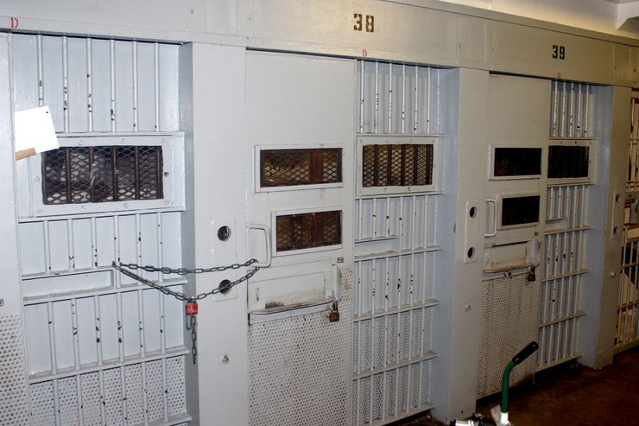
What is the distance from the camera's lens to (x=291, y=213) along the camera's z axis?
354 centimetres

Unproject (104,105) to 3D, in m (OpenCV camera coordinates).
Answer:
(-1.16, -0.58, 3.08)

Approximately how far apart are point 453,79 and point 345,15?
1.08 m

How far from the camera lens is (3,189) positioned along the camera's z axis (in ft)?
8.79

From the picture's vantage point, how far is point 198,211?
124 inches

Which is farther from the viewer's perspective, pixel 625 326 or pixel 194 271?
pixel 625 326

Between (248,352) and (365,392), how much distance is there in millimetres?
1212

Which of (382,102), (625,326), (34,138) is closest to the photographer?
(34,138)

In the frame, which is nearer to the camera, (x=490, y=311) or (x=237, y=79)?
(x=237, y=79)

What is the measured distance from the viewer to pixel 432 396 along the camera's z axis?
14.9 ft

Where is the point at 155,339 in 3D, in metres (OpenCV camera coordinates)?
(-0.96, 0.73, 3.32)

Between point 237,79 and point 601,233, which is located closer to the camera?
point 237,79

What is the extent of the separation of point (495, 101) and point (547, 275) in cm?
177

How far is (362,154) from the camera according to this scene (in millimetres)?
3932

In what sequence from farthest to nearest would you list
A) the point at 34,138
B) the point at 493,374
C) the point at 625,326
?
the point at 625,326 → the point at 493,374 → the point at 34,138

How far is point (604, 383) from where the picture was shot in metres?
5.30

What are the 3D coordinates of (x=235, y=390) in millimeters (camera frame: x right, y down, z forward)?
(-496, 1044, 3365)

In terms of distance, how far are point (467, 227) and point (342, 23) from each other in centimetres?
180

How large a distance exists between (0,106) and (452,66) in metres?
2.93

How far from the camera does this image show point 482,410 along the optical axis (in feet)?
15.5

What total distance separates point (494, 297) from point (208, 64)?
9.91 feet

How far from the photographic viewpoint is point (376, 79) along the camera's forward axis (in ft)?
13.2

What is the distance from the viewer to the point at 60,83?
295cm
